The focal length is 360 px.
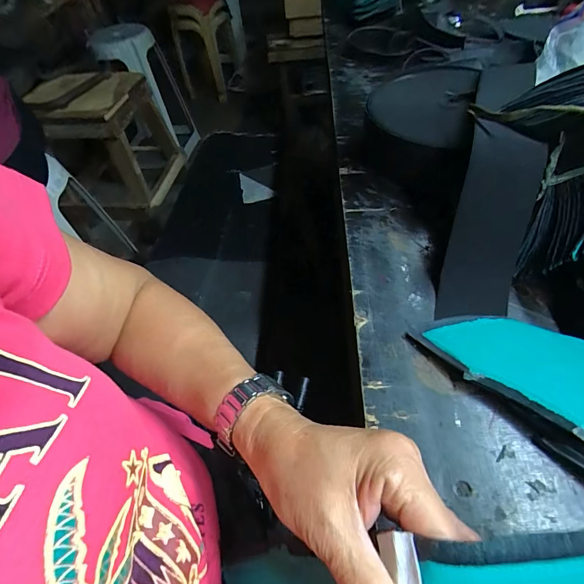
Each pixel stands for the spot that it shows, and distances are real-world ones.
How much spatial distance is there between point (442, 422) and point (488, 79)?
1.448 feet

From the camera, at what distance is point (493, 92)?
45.6 cm

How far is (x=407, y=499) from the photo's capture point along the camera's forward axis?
0.522 feet

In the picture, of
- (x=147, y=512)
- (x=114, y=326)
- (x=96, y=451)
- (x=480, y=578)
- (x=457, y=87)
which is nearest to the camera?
(x=480, y=578)

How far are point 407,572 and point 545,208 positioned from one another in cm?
34.4

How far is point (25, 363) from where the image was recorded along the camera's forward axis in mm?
166

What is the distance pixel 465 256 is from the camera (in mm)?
380

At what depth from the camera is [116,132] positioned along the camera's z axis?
130.9cm

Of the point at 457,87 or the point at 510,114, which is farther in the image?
the point at 457,87

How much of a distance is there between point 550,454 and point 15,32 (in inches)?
71.23

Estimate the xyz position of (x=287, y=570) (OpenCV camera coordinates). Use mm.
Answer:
(-3, 165, 211)

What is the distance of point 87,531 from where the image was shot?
0.15m

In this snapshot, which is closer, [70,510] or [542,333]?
[70,510]

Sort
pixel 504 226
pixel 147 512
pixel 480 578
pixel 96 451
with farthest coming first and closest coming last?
pixel 504 226 → pixel 147 512 → pixel 96 451 → pixel 480 578

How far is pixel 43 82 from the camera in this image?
1463mm

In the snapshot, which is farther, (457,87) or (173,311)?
(457,87)

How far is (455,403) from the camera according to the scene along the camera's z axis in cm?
30.4

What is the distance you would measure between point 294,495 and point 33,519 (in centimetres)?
10.9

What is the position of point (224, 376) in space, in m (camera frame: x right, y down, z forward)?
(-0.046, 0.058, 0.244)

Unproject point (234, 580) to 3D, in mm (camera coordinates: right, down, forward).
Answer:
(-38, 192, 238)

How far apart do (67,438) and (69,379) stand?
0.03m

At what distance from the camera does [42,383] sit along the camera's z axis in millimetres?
168

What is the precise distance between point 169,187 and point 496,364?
59.38 inches
